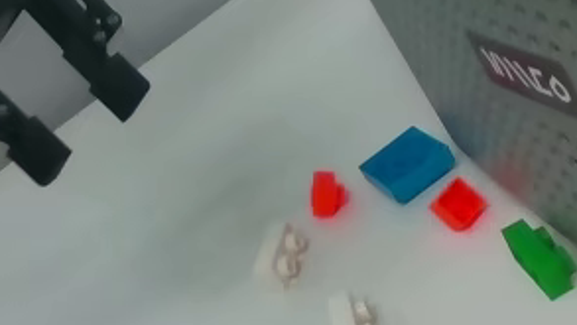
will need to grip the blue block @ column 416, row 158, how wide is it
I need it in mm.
33 millimetres
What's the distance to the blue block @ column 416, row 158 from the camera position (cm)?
52.9 centimetres
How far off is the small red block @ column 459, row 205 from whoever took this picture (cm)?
49.2 centimetres
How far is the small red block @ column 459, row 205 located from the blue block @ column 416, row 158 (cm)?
4.4 centimetres
